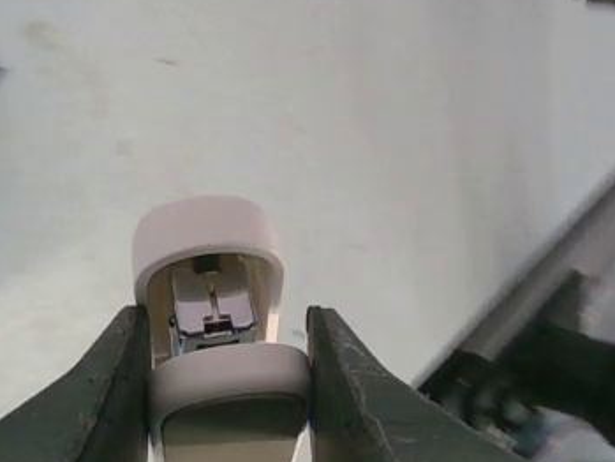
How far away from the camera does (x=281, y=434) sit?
0.437 feet

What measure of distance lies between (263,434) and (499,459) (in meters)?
0.062

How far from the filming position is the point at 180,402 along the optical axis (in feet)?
0.392

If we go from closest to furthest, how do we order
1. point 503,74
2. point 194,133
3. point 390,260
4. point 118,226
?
point 118,226 → point 194,133 → point 390,260 → point 503,74

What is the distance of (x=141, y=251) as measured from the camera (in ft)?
0.453

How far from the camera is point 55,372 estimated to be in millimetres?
264

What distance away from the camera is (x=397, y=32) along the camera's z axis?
40.3 centimetres

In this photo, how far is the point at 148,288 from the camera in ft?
0.463

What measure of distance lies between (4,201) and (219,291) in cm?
12.9

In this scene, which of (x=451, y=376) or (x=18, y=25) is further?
(x=451, y=376)

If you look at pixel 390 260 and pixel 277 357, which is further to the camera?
pixel 390 260

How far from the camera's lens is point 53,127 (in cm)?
24.7

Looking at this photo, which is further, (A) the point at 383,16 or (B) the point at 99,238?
(A) the point at 383,16

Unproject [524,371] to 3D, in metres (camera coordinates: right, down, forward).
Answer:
(0.161, 0.105, 0.583)

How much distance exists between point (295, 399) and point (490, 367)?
1.472ft

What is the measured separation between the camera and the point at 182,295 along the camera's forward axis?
0.138 m

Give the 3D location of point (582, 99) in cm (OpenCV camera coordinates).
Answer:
(21.9, -10.6, 62.9)

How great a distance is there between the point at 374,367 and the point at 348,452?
0.083ft

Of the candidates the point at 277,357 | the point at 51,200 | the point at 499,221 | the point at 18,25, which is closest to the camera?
the point at 277,357

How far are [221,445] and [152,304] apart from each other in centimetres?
3.0

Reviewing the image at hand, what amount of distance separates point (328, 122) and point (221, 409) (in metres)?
0.260

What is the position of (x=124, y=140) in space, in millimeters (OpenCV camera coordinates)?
(-67, -33, 272)

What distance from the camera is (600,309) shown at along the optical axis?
0.738 metres
